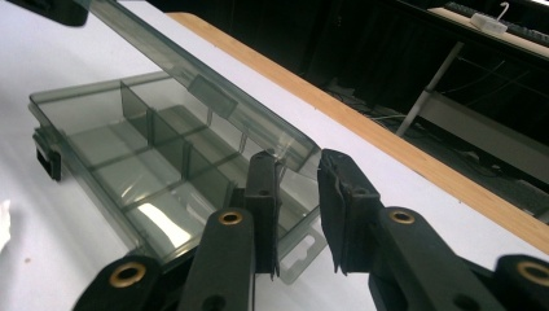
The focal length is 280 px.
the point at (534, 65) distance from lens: 31.1 inches
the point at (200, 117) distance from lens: 11.5 inches
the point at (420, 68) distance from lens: 70.2 inches
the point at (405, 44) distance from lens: 69.1 inches
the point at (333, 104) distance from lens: 17.6 inches
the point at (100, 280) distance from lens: 2.1 inches
